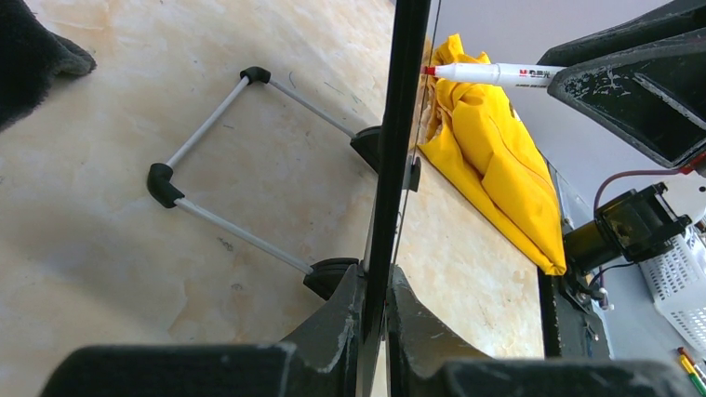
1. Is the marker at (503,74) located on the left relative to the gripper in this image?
No.
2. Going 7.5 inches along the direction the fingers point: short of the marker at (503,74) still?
No.
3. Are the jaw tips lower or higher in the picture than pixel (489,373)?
Higher.
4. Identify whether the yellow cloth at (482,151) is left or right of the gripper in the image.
right
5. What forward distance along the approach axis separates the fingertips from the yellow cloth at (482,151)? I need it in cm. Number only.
26.4
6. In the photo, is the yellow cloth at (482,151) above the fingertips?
Yes.
